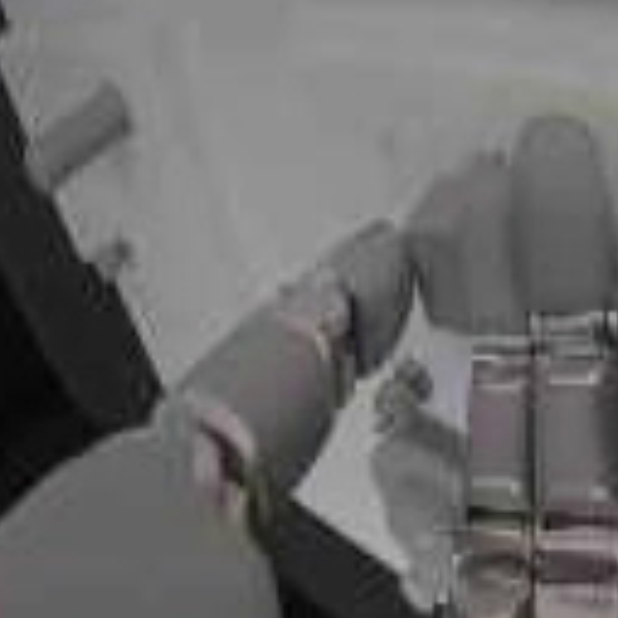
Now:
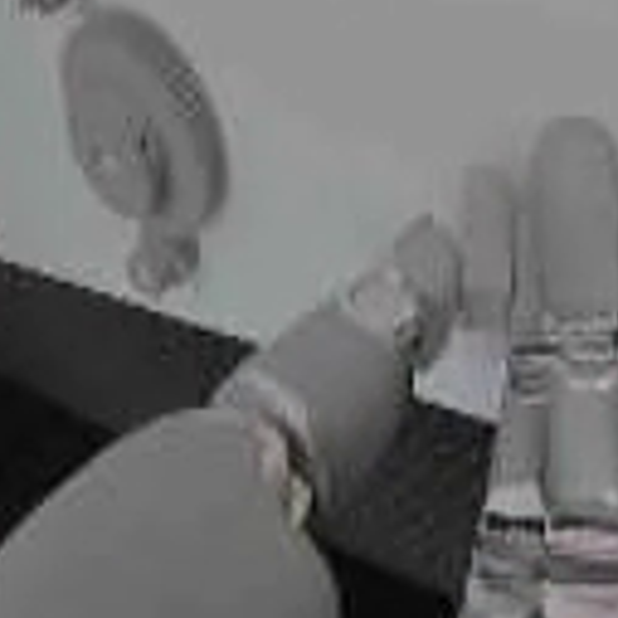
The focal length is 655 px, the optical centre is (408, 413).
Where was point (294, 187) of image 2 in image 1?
hidden
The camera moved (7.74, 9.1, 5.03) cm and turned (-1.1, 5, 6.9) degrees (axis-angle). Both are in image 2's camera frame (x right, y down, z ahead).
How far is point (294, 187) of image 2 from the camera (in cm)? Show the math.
Match in image 1: hidden, so can't triangulate
Depth: about 17.5 cm
